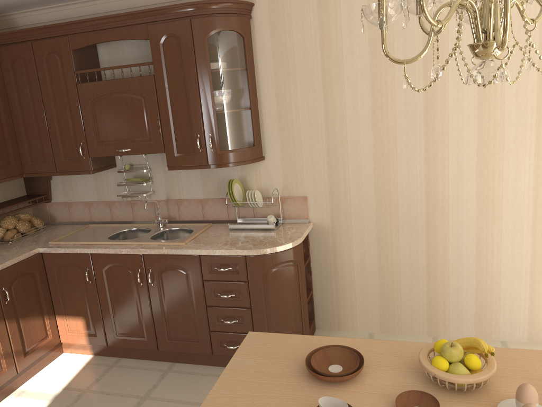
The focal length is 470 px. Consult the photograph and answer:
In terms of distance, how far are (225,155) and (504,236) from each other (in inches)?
72.8

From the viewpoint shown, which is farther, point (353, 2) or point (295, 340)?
point (353, 2)

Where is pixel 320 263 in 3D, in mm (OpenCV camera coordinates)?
(354, 426, 3359)

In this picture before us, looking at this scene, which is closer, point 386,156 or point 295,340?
point 295,340

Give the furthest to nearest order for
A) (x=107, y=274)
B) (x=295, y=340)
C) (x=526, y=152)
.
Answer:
1. (x=107, y=274)
2. (x=526, y=152)
3. (x=295, y=340)

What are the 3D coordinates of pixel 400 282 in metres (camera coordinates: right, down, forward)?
(0.89, 0.54, 3.23)

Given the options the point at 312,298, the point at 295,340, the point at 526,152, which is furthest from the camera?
the point at 312,298

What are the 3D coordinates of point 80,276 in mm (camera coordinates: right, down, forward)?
(-1320, 507, 3248)

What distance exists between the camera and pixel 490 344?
3.10 m

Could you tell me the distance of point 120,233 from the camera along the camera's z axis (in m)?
3.52

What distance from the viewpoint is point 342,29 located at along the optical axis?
116 inches

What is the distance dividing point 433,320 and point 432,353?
5.40 ft

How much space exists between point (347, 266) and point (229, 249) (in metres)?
0.92

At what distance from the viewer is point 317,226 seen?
3296 mm

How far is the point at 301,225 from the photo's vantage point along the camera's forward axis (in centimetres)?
324

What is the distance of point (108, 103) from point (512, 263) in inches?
112

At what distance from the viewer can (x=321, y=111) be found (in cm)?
310

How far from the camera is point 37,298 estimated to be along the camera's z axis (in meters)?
3.26

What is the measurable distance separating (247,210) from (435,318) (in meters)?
1.51

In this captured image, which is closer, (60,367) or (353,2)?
(353,2)

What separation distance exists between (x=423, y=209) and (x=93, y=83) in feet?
7.72

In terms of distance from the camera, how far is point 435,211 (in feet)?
9.99

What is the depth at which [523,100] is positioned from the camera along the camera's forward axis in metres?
2.75
